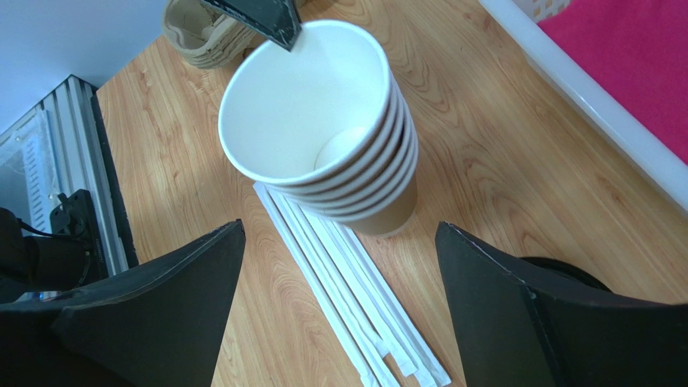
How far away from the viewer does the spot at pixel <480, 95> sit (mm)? 308 mm
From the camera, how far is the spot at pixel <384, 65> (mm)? 151 mm
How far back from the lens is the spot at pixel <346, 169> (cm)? 15.0 cm
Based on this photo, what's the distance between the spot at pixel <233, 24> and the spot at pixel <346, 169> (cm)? 27.5 cm
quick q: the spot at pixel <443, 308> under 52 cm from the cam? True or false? True
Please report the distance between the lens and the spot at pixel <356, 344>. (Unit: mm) 300 mm
